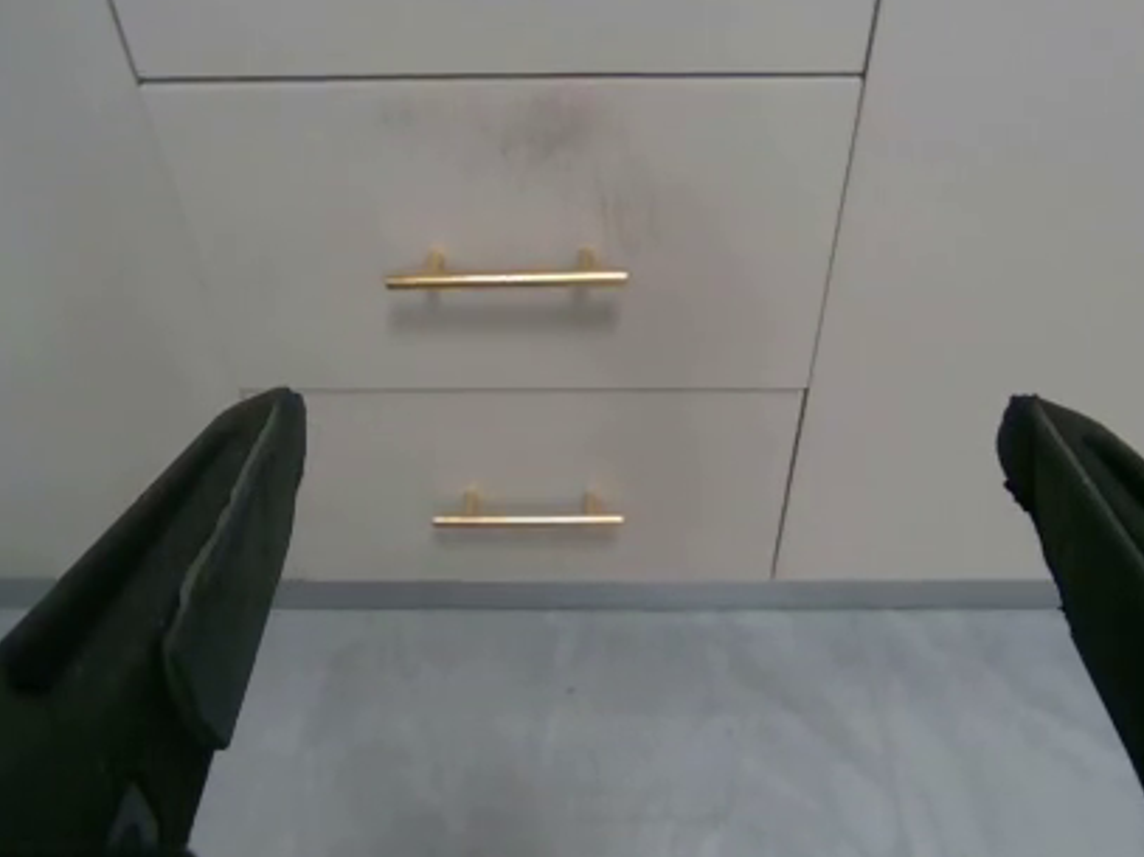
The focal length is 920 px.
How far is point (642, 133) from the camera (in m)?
0.534
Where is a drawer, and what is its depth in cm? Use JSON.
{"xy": [237, 7], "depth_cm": 47.9}
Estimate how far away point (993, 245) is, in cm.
59.0
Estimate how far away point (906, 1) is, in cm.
48.2
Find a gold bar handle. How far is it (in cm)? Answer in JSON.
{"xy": [586, 276], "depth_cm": 59.1}
